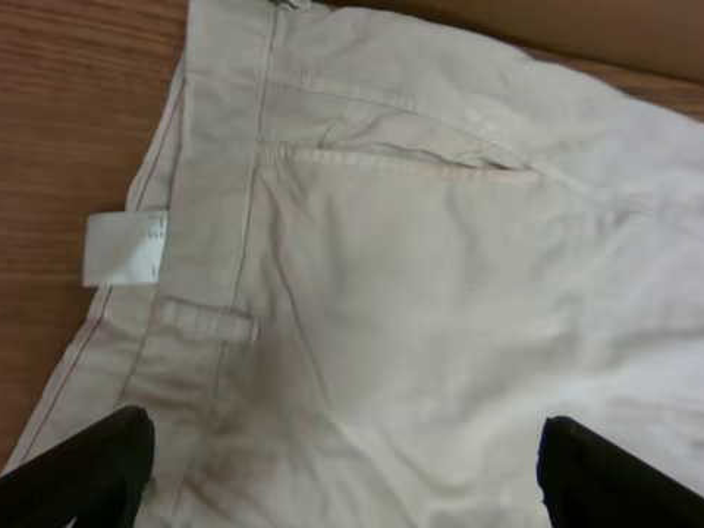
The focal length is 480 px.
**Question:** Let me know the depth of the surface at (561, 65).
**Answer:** 295mm.

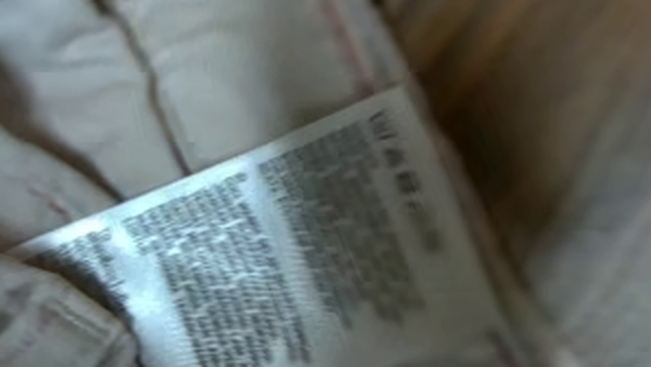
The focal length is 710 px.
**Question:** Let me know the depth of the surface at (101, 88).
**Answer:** 115mm.

